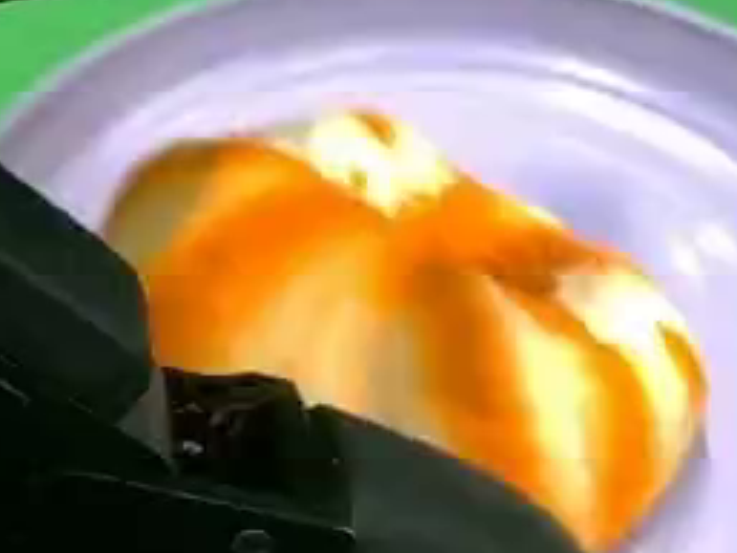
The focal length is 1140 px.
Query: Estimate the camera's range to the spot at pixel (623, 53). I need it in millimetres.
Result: 275 millimetres
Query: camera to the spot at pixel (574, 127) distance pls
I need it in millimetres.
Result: 269 millimetres
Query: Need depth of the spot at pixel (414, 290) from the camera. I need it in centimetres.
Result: 16.8 centimetres
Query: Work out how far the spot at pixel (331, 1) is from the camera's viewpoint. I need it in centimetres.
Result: 28.7 centimetres
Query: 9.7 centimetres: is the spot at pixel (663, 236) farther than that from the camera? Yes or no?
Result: yes
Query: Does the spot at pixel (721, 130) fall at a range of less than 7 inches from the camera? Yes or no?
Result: no
